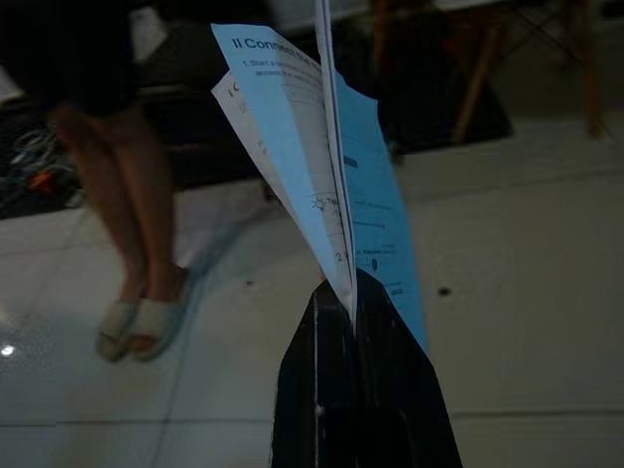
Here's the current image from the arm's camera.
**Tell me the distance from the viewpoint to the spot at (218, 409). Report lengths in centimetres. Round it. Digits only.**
85

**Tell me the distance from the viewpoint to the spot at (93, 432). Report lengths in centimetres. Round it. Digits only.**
89

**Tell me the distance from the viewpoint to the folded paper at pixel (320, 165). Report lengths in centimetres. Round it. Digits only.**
11

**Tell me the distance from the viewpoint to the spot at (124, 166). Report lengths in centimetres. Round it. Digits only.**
91

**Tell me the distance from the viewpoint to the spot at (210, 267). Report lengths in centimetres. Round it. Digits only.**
114

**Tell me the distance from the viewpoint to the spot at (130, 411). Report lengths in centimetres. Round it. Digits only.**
90

